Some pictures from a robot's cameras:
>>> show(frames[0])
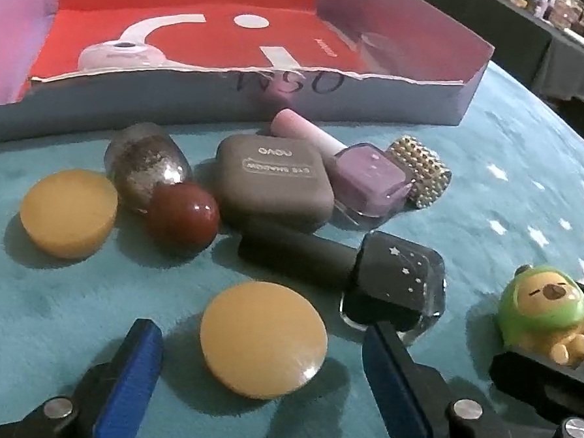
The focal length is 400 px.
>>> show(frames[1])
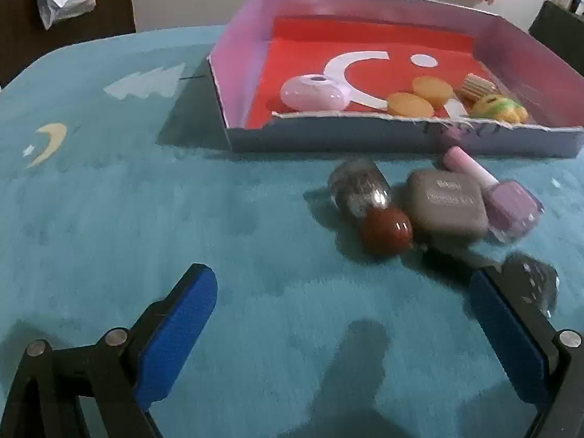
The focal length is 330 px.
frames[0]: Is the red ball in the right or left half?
left
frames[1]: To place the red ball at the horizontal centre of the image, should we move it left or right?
left
